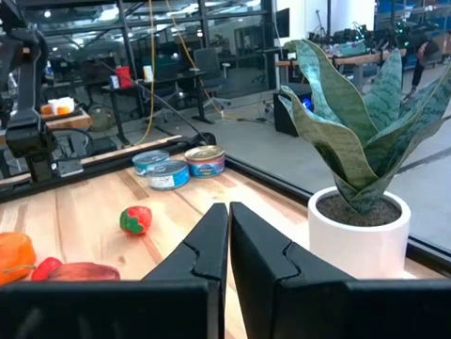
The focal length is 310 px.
Question: If a vertical line is drawn on the image halfway between the orange pepper at pixel (0, 258) and the potted plant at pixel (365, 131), is the potted plant to its left or right?
Answer: right

Question: Assuming grippers parked at each side edge of the image and the closer one picks things up, will the right gripper pick up the potted plant?
Answer: yes

Question: In a coordinate system for this image where y increases upward, would the potted plant get a higher y value than the orange pepper at pixel (0, 258)?
Answer: yes

Question: If a level laser beam moves upward across the image from its bottom, which of the potted plant or the orange pepper at pixel (0, 258) does it cross first?
Answer: the orange pepper

Question: Would a small rightward shift of the gripper, as seen by the wrist camera, take it toward or away from the orange pepper at pixel (0, 258)?
Answer: away from

